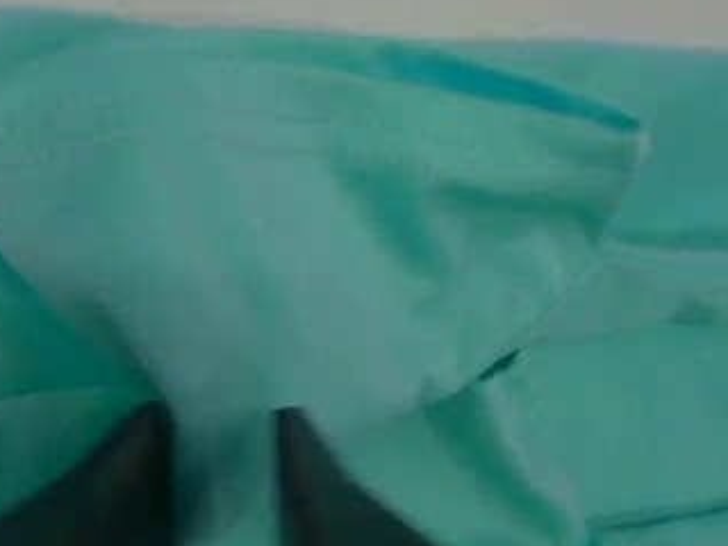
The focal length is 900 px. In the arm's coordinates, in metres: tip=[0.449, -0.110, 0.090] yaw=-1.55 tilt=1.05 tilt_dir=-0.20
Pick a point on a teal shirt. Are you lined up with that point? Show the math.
Teal shirt: pixel (280, 196)
Going straight down, the gripper lands at: (193, 422)
Gap right in the picture ≈ 0.019 m
Gap up in the picture ≈ 0.046 m
Picture right, in the arm's axes = (cos(yaw), sin(yaw)) = (cos(-1.55), sin(-1.55)) = (0.021, -1.000)
Picture up, in the arm's axes = (-sin(yaw), cos(yaw)) = (1.000, 0.021)
Move = gap right * picture right + gap up * picture up = 0.019 * (0.021, -1.000) + 0.046 * (1.000, 0.021) = (0.046, -0.018) m
Target = tip + move = (0.449, -0.110) + (0.046, -0.018) = (0.495, -0.128) m
Length of the move = sqrt(0.046^2 + (-0.018)^2) = 0.049 m
Lined up (within 0.02 m)? 0.049 >= 0.02, so no
